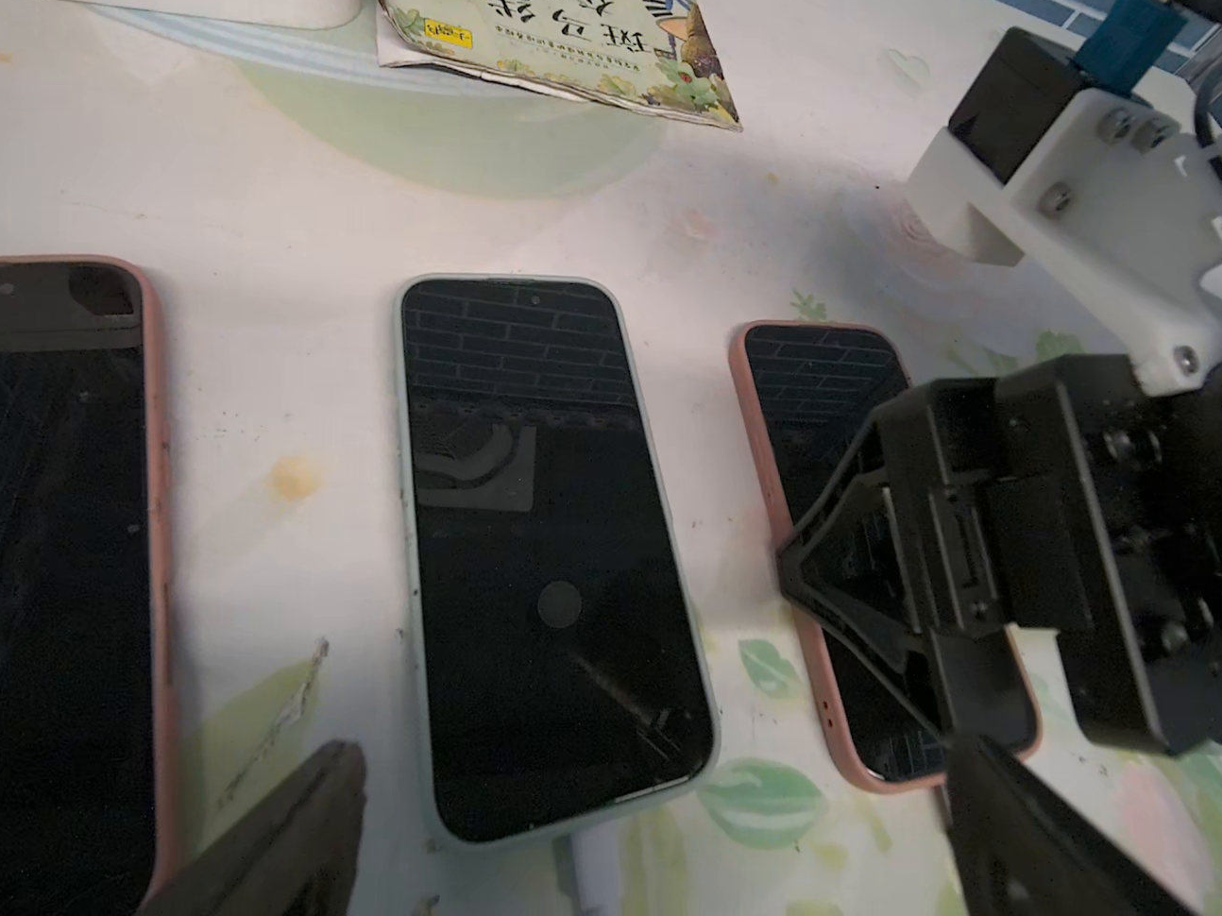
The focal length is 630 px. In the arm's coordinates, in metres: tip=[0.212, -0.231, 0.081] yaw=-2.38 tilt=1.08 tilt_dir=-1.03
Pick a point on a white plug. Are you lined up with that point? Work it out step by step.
White plug: at (595, 858)
Where the gripper would land if lowered straight down: (549, 775)
Gap right in the picture ~ 0.013 m
Gap up in the picture ~ -0.015 m
Picture right, in the arm's axes = (cos(yaw), sin(yaw)) = (cos(-2.38), sin(-2.38)) = (-0.724, -0.690)
Picture up, in the arm's axes = (-sin(yaw), cos(yaw)) = (0.690, -0.724)
Move = gap right * picture right + gap up * picture up = 0.013 * (-0.724, -0.690) + (-0.015) * (0.690, -0.724) = (-0.020, 0.002) m
New position = tip + move = (0.212, -0.231) + (-0.020, 0.002) = (0.192, -0.229) m
Length of the move = sqrt((-0.020)**2 + 0.002**2) = 0.02010 m
Lined up (within 0.02 m)? 0.02010 >= 0.02, so no
